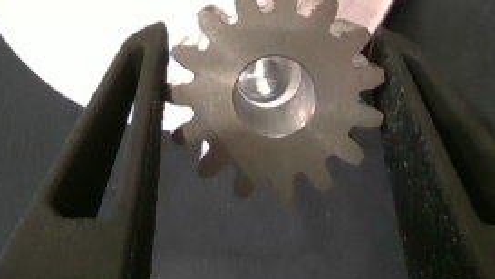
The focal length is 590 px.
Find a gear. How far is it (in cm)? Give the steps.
Pixel: (278, 134)
Edges: (173, 87), (359, 95)
Size in the image = √((359 - 173)² + (95 - 87)²) = 186 px
Actual size ≈ 3.4 cm
Depth = focal length × actual size / size in the image = 590 × 3.4 / 186 = 10.8 cm
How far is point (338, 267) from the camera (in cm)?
19.2
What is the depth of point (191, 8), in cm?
17.6
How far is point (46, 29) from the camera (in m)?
0.180
